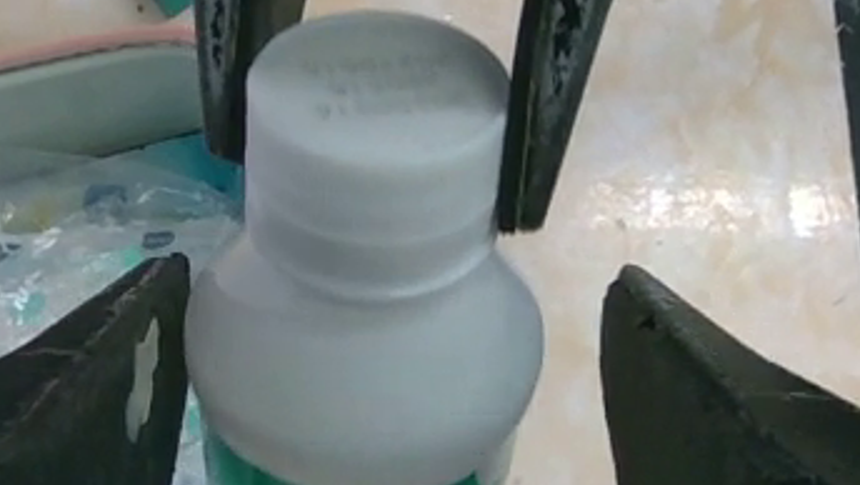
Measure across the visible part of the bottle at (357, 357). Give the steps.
True size: about 4.2 cm
Edges: (191, 374), (544, 339)
Apparent size = sqrt((544 - 191)^2 + (374 - 339)^2) = 355 px
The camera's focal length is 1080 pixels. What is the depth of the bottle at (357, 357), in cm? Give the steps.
Depth = focal length * true size / apparent size = 1080 * 4.2 / 355 = 12.8 cm
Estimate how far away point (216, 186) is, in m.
0.39
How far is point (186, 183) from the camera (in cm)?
38.4
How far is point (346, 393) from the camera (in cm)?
11.9
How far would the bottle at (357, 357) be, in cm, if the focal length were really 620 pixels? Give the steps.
Depth = focal length * true size / apparent size = 620 * 4.2 / 355 = 7.3 cm
